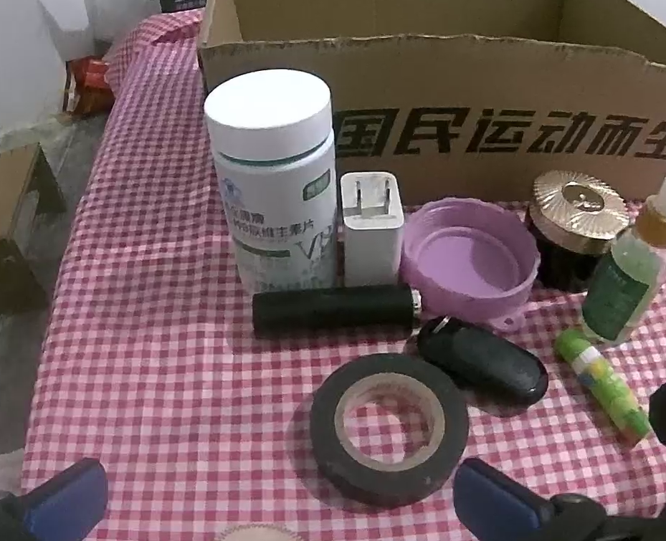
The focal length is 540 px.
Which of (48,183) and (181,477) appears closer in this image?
(181,477)

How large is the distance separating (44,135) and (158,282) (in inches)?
52.15

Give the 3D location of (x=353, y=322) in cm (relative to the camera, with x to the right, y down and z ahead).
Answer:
(1.0, 2.4, 25.1)

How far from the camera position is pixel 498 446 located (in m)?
0.22

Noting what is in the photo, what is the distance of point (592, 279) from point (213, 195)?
0.23 m

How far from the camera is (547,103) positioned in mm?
275

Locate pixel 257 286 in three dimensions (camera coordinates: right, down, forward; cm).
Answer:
(-3.8, 0.8, 26.6)

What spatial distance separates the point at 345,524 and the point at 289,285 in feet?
0.38

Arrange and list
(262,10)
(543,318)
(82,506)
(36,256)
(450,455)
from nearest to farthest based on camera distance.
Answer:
1. (82,506)
2. (450,455)
3. (543,318)
4. (262,10)
5. (36,256)

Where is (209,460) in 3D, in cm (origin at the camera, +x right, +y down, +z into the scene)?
(-5.3, 8.1, 21.6)

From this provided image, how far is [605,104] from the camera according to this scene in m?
0.28

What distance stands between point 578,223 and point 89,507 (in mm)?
249

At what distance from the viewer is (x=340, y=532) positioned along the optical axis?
19.4 centimetres

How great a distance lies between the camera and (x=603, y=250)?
0.25 m

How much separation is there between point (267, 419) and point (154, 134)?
26.3 centimetres

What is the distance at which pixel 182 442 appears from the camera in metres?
0.22

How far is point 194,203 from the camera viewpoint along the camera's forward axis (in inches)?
13.20

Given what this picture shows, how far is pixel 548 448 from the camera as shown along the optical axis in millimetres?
217

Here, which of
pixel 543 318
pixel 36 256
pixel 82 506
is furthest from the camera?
pixel 36 256

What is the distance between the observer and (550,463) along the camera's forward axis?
21.2 cm

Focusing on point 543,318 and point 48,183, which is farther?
point 48,183

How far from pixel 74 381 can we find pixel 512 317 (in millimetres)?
223

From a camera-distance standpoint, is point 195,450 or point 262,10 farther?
point 262,10
